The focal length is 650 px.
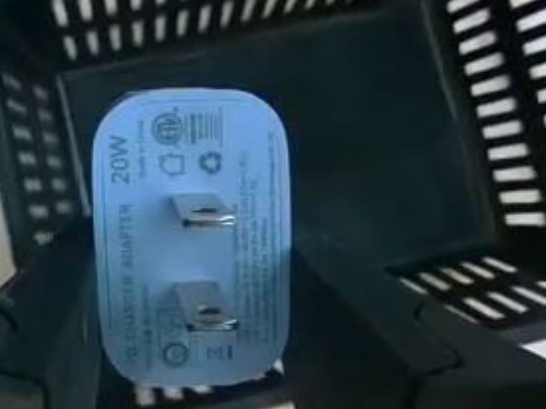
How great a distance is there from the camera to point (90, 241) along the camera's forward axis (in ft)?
0.300

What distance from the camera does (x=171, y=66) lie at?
20.3cm

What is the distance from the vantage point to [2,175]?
5.76 inches

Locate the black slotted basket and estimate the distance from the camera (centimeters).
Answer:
(499,48), 20.7 centimeters

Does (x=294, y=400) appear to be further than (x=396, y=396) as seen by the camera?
Yes

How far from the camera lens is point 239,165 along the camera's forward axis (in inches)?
3.55

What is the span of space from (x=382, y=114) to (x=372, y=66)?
1.6cm

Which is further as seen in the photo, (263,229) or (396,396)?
(263,229)

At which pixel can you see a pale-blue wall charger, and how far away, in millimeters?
(189, 245), 90 millimeters

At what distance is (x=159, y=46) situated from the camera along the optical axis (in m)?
0.197

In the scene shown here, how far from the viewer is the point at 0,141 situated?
0.146 meters

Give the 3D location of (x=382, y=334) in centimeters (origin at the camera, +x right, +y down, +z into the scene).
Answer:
(1.1, 1.3, 7.3)

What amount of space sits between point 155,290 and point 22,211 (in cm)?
7.3

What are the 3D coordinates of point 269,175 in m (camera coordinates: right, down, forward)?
(-0.001, -0.004, 0.092)

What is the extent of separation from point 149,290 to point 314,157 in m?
0.132

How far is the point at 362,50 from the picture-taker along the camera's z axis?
0.218 metres

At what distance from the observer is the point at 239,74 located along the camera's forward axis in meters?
0.209

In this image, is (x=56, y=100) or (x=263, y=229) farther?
(x=56, y=100)
